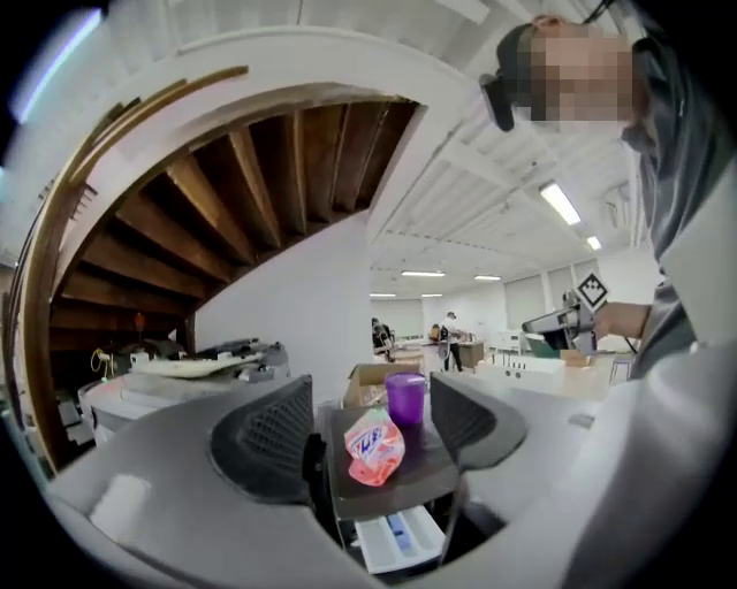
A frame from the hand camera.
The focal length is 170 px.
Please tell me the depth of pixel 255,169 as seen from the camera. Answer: It's roughly 69.3 centimeters from the lens.
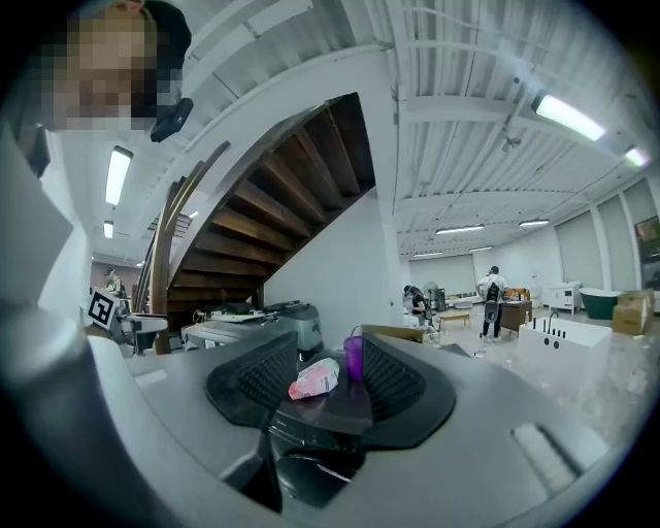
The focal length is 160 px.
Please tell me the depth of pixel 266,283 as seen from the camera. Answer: It's roughly 216.6 centimeters from the lens.
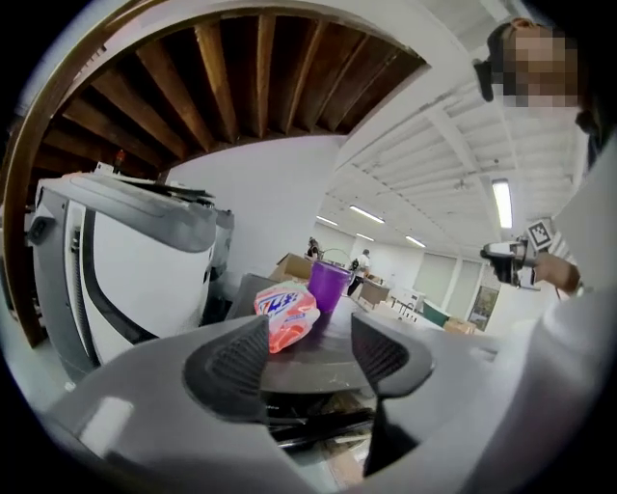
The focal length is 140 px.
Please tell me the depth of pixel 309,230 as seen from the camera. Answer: It's roughly 165.7 centimeters from the lens.
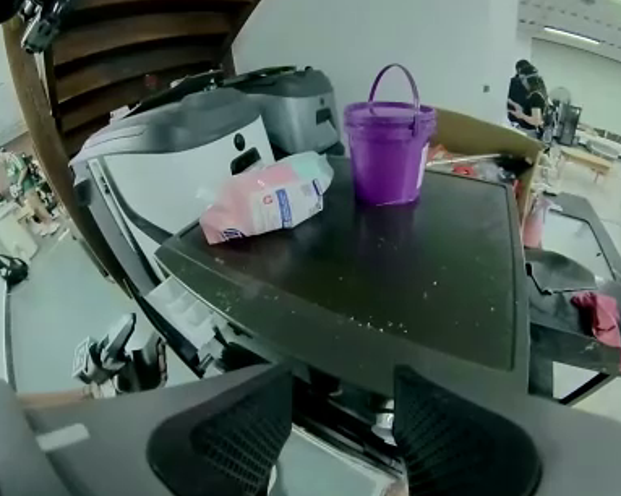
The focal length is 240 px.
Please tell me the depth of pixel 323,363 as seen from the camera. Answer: It's roughly 23.2 centimeters from the lens.
